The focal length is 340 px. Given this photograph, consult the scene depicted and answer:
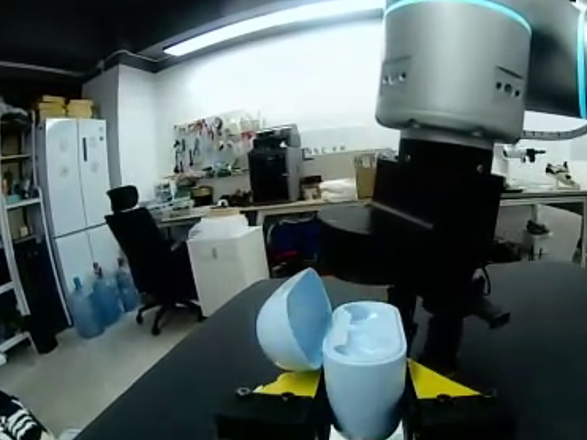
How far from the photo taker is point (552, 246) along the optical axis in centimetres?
214.7

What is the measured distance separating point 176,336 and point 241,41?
9.695ft

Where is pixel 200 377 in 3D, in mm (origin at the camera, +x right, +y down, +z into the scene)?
(-121, 184, 361)

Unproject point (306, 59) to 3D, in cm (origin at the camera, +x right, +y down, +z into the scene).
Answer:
(5.8, -161.5, 310.6)

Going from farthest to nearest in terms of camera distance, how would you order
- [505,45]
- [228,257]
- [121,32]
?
[121,32] > [228,257] > [505,45]

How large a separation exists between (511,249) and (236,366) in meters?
2.74

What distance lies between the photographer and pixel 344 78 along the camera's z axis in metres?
3.00

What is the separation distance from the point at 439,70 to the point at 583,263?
2639 mm

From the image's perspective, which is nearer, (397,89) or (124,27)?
(397,89)

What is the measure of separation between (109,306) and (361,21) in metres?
3.52

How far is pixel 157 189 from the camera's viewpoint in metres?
3.62

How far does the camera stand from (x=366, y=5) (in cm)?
244.5

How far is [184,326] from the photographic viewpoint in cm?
239.4

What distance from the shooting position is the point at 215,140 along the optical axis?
3467 millimetres

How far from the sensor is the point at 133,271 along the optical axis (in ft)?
7.69

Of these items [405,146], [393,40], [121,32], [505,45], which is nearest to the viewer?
[505,45]

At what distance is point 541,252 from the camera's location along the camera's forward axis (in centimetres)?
221.0

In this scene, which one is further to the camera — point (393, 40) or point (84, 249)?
point (84, 249)

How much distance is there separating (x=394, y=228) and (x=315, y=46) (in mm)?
3380

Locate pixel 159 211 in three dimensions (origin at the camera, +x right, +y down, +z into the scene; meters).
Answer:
(-1.392, -0.100, 3.239)

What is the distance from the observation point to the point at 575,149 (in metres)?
2.00

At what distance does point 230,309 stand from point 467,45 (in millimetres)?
536
